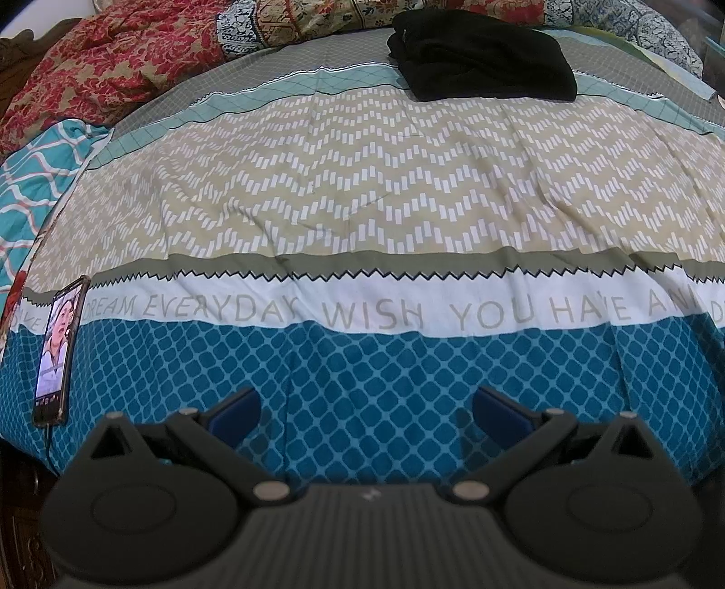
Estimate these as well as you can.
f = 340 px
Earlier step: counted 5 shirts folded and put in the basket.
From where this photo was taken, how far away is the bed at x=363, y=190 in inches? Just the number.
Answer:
10.4
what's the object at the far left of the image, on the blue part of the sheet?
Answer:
a smartphone with its screen on
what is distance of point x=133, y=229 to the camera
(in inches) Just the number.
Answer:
10.9
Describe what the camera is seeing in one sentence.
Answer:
A bed with a patterned beige, white and blue sheet has a folded black cloth item near the far side and a phone at the left edge, with the gripper's two jaws open in the foreground.
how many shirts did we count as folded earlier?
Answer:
5 shirts
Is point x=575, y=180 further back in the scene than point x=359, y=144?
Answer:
No
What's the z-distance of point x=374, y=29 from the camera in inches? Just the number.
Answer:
18.5
